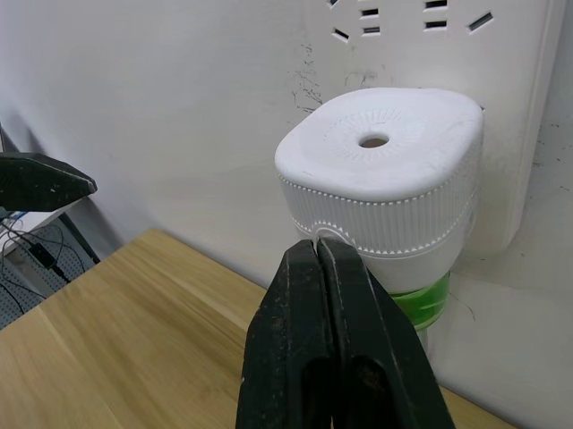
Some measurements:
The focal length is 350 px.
Between the spot at (35, 199) and the heater at (380, 188), the object deeper in the scene is the spot at (35, 199).
Between the spot at (503, 102) and the spot at (227, 72), the object deeper in the scene is the spot at (227, 72).
Between the spot at (446, 138) and the spot at (185, 343), the object deeper in the scene is the spot at (185, 343).
Between the spot at (555, 121) and the spot at (320, 245), the object deeper in the scene is the spot at (555, 121).
